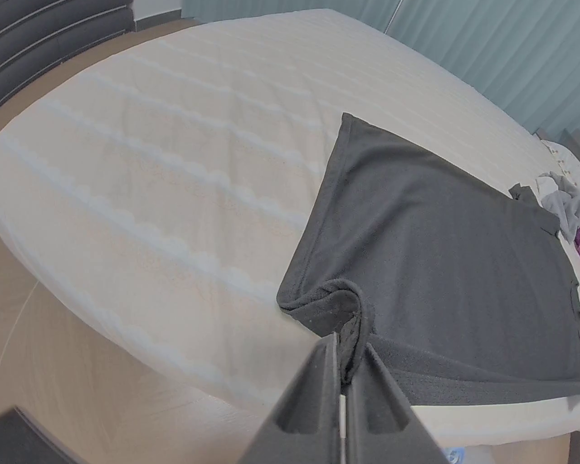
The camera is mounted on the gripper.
I'm checking: the spot at (445, 31) further than 30 inches from the camera? -> Yes.
I'm checking: the spot at (265, 119) further than 8 inches from the camera? -> Yes.
I'm checking: the spot at (241, 362) further than 10 inches from the camera? -> No.
I'm checking: the spot at (275, 168) further than 4.8 inches from the camera? -> Yes.
